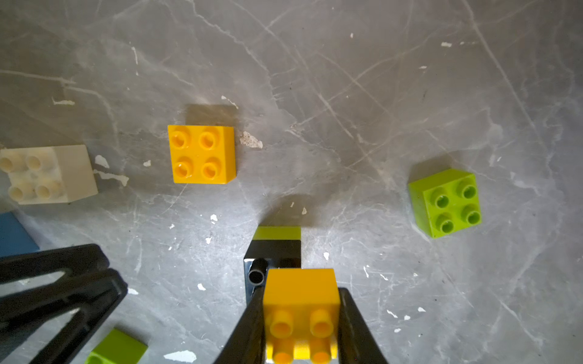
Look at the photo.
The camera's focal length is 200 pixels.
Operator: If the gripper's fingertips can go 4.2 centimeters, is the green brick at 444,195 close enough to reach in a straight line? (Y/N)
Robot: N.
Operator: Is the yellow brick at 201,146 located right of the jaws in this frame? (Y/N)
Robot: N.
